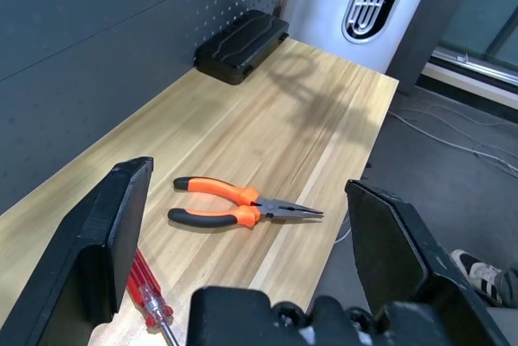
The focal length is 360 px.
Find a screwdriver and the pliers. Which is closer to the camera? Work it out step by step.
Screwdriver: pixel (144, 288), depth ≈ 31.5 cm
Pliers: pixel (255, 207), depth ≈ 37.3 cm
Comparison: 31.5 < 37.3
Closer to the camera: screwdriver
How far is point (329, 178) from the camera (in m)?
0.429
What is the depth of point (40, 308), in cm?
6.5
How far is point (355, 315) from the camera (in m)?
0.064
